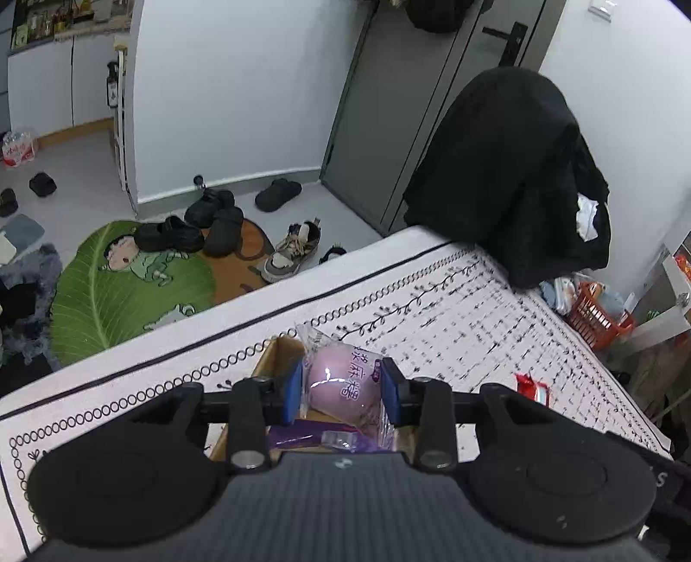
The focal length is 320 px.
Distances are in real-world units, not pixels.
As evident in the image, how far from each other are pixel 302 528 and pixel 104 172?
69.31 inches

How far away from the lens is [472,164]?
48.0 cm

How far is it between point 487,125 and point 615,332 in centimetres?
44.1

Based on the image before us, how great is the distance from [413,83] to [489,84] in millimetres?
657

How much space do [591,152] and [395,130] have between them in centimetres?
74.7

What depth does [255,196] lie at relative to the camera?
1333mm

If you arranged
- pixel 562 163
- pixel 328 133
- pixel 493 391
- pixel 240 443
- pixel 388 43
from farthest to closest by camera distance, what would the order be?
pixel 328 133 > pixel 388 43 > pixel 562 163 > pixel 493 391 > pixel 240 443

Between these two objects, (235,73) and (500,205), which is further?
(235,73)

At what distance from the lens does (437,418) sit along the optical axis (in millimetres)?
77

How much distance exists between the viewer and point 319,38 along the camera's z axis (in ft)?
3.240

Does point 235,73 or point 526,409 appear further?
point 235,73

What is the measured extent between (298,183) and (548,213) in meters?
1.155

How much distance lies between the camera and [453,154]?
0.522 m

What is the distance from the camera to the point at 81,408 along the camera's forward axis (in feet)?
0.711

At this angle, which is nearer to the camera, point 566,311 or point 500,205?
point 500,205

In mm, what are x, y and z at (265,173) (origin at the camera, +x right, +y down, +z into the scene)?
(-341, -511, 1336)

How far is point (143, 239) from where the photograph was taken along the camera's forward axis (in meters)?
0.909

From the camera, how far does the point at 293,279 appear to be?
1.325ft

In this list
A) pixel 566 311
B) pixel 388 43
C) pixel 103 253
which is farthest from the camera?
pixel 388 43

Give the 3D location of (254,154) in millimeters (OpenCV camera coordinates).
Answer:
(-369, -562, 1231)

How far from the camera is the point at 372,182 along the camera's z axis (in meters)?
1.329

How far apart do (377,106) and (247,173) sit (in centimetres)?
61.9

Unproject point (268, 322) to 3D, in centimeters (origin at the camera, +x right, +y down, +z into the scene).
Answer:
(-8.3, 3.8, 35.2)
